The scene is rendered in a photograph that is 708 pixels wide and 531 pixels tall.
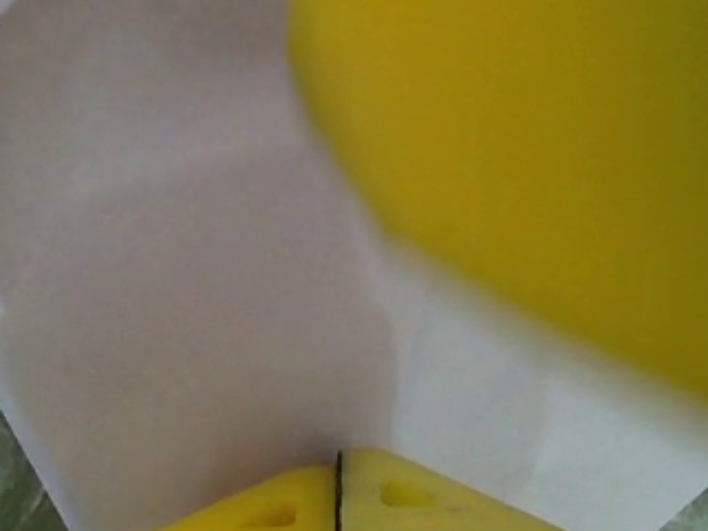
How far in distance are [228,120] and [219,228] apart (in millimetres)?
12

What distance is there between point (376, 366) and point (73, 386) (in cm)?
3.3

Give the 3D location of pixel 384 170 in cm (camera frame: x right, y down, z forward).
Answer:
(0.4, -1.1, 10.0)

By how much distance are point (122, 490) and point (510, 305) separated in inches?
1.91

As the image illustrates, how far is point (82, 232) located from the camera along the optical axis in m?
0.088

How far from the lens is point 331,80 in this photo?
9.9 centimetres

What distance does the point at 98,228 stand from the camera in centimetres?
8.9

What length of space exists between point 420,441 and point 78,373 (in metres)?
0.039

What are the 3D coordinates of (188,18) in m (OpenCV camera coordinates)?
(-0.018, -0.027, 0.093)

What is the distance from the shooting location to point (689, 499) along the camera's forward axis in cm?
11.5

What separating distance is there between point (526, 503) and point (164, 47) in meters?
0.068

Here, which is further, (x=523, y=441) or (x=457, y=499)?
(x=523, y=441)

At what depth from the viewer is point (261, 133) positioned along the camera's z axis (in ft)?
0.312

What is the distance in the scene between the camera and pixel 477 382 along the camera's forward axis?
104 mm

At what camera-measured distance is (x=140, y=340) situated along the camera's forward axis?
0.295 ft

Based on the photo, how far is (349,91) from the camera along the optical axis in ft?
0.328

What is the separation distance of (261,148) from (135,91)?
0.015m

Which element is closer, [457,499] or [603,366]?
[457,499]

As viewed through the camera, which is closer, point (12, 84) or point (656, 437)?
point (12, 84)

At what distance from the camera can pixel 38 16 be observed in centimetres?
8.7

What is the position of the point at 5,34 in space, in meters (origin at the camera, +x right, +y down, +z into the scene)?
(-0.036, -0.024, 0.086)
